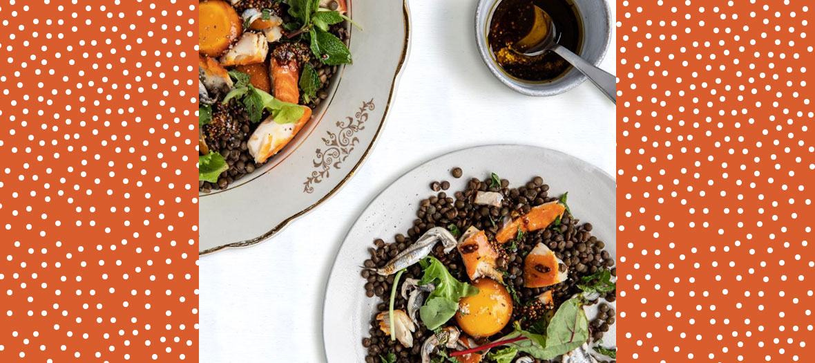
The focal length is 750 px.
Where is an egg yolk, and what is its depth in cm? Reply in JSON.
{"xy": [485, 309], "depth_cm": 53.5}
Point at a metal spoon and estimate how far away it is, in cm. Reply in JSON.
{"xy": [549, 42], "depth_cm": 53.7}
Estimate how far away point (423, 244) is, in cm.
53.7
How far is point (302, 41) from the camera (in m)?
0.518
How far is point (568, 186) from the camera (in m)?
0.551
